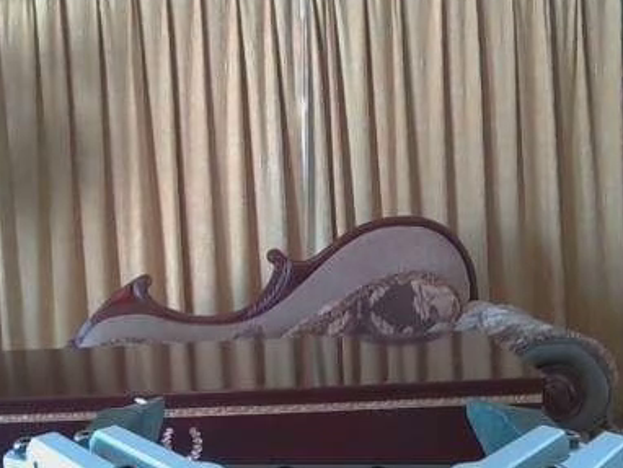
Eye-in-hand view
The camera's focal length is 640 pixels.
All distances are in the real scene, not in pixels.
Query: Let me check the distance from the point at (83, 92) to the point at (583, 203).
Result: 8.3 ft
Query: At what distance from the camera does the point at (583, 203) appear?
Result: 10.5 ft
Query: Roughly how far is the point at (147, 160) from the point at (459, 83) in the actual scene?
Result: 5.2 ft
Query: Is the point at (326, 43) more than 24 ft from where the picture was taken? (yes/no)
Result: no
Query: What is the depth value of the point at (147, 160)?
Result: 10.3 ft
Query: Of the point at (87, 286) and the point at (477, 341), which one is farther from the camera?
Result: the point at (87, 286)
